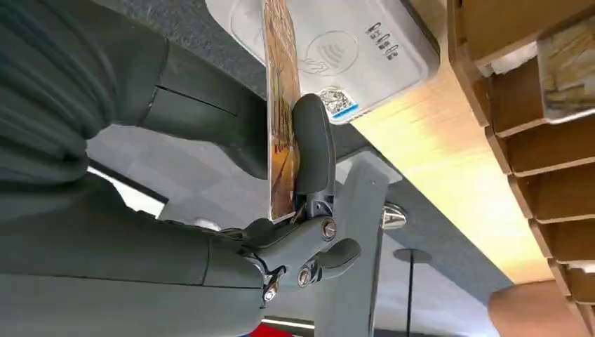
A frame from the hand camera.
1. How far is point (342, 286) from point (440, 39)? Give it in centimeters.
about 114.2 centimeters
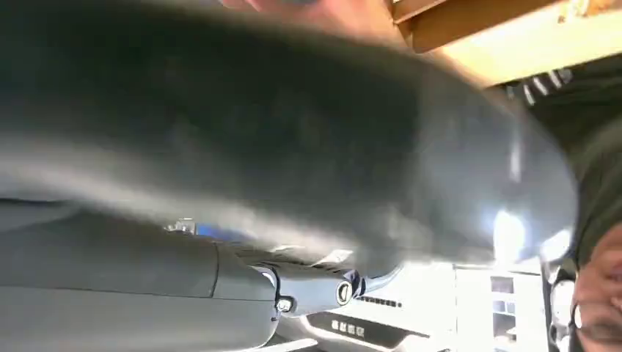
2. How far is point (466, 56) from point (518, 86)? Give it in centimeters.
about 42.4 centimeters
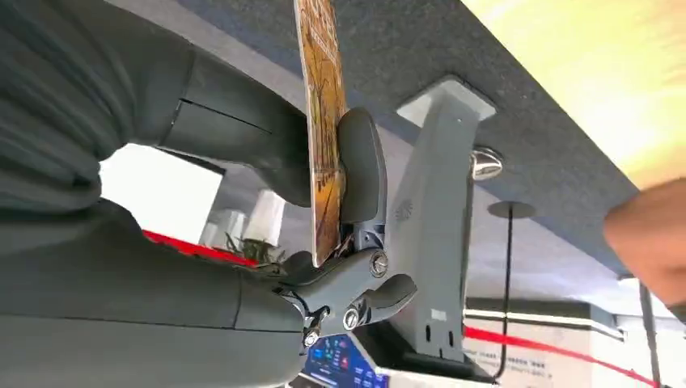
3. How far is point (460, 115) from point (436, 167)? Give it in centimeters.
about 27.5 centimeters
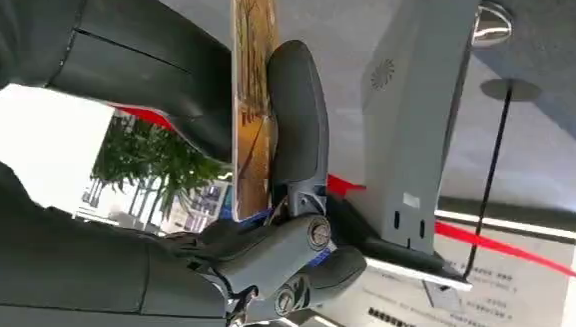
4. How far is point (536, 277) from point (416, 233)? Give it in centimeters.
about 441.1 centimeters
